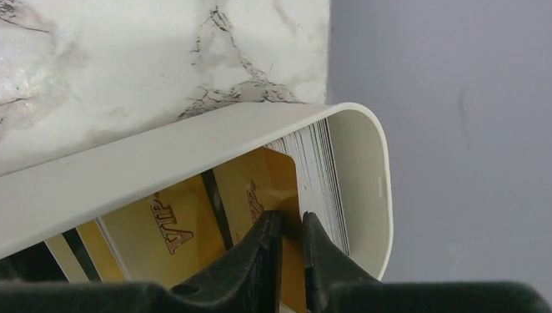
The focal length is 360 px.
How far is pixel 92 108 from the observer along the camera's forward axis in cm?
16.2

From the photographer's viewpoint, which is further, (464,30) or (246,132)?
(464,30)

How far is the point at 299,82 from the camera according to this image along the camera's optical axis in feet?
0.776

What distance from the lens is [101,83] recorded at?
0.163 metres

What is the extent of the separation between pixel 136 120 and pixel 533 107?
0.204 meters

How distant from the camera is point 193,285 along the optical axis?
0.075 meters

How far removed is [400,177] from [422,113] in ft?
0.156

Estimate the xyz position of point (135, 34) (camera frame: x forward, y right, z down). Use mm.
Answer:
(169, -62, -54)

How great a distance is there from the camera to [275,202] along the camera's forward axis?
0.145 metres

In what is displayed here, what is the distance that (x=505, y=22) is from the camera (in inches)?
7.58

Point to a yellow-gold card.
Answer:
[237,195]

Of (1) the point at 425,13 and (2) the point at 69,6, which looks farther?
(1) the point at 425,13

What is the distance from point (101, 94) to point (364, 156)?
0.401ft

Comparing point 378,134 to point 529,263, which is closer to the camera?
point 378,134

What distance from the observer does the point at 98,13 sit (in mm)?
159

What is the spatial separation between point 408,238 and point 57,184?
8.51 inches

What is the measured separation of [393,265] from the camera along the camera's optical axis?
0.263 m

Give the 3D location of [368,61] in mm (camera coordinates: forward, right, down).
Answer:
(262, 68, -69)
